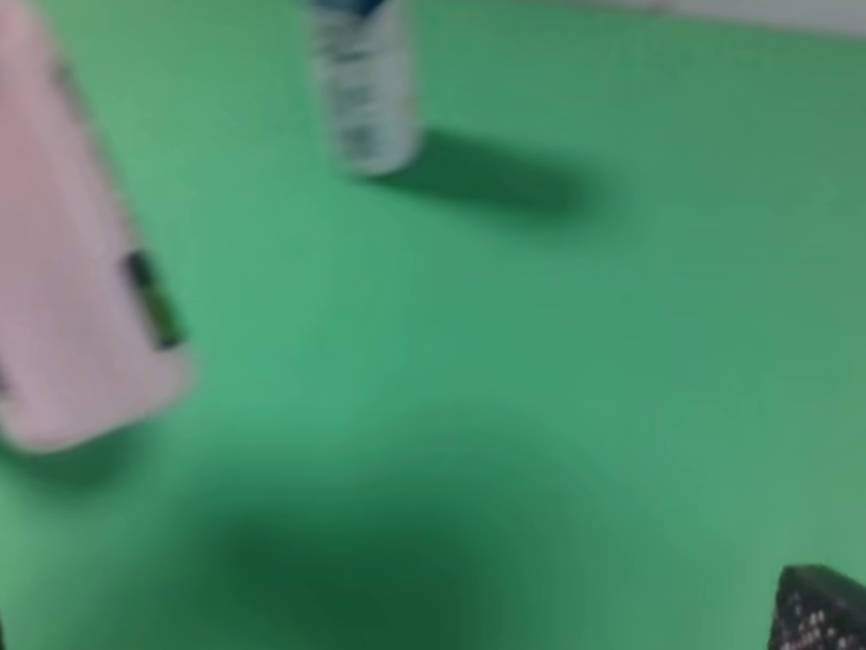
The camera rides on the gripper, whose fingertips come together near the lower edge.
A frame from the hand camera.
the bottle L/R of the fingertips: Left
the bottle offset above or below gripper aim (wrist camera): 9 millimeters up
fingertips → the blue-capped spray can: 377 millimeters
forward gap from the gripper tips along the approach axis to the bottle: 136 millimeters
